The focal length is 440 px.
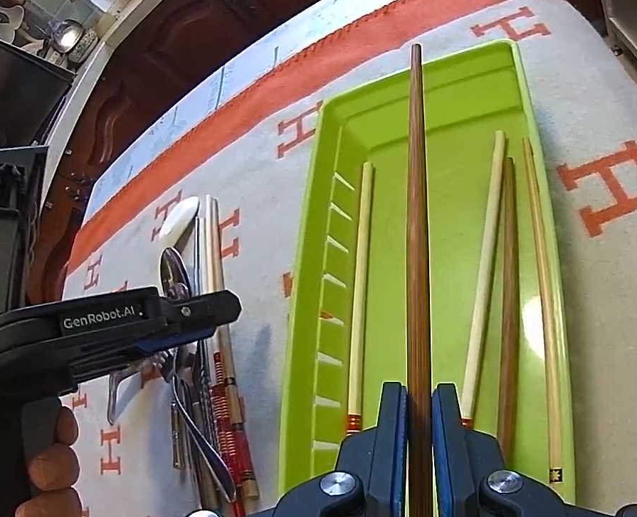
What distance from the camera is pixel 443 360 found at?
19.0 cm

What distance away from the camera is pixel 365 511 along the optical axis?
71 mm

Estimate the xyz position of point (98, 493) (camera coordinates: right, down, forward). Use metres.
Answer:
(-0.230, 0.217, 0.344)

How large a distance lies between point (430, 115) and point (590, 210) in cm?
10.9

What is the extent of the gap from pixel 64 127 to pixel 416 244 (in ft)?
2.883

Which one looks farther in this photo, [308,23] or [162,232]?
[308,23]

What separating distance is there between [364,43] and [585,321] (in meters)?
0.292

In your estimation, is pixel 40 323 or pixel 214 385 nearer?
pixel 40 323

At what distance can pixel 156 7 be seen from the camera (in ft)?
2.817

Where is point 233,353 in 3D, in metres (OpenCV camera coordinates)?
(-0.058, 0.061, 0.283)

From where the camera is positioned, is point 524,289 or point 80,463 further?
point 80,463

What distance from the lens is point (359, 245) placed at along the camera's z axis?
0.782ft

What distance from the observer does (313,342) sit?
0.657 ft

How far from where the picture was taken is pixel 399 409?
0.102 metres

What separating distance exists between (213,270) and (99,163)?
682 mm

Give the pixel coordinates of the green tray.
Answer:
[318,230]

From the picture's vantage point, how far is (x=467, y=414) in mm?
168

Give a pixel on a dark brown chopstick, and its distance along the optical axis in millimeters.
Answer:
(416,230), 135 millimeters

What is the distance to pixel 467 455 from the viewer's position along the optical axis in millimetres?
80
